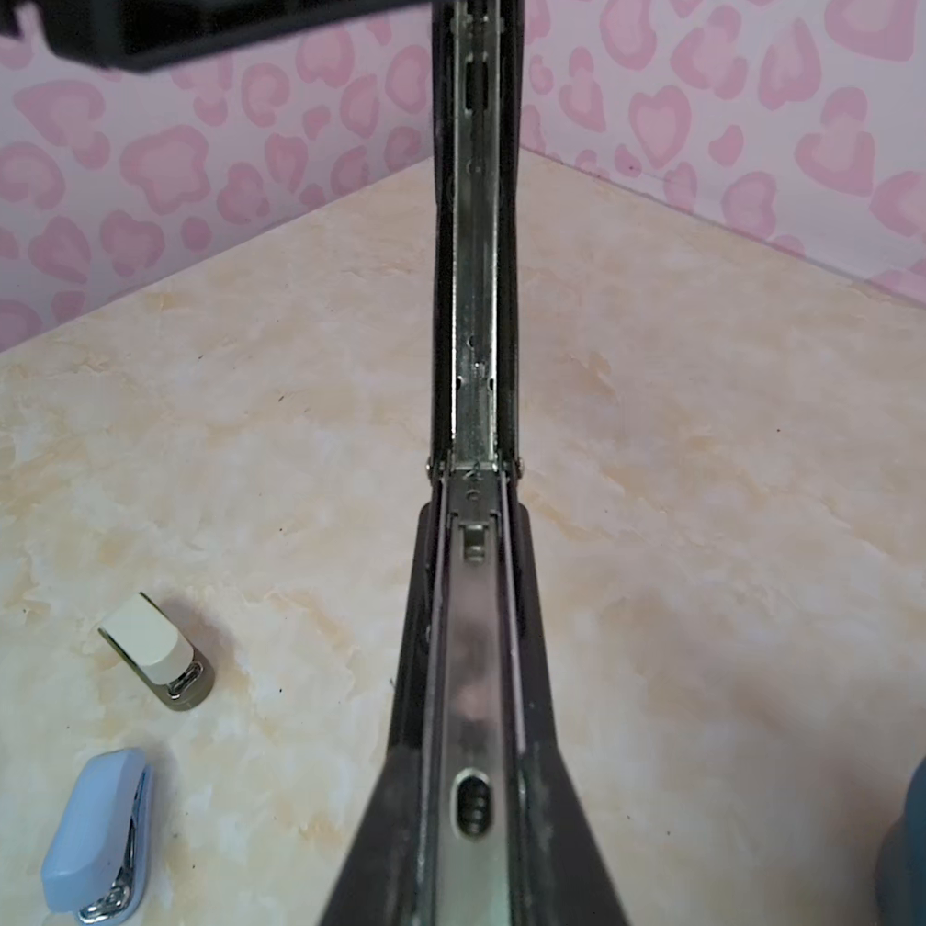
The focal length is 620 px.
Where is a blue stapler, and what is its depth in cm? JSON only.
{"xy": [95, 866], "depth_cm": 24.1}
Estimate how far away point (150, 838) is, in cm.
27.9
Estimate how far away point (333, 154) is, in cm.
75.3
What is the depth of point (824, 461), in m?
0.395
